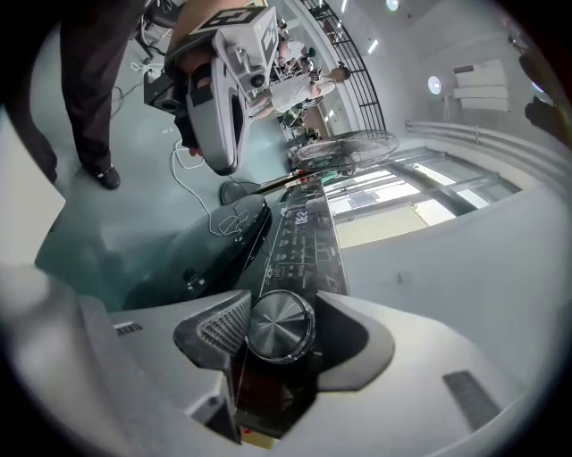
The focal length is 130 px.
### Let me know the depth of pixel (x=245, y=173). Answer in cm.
around 155.8 centimeters

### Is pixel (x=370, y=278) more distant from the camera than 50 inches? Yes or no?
no

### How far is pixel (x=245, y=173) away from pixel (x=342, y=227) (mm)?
around 1520 millimeters

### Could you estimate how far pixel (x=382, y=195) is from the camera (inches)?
around 80.7 inches

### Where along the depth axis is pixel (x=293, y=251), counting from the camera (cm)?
around 19.2 centimeters

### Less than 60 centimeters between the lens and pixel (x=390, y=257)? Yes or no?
no

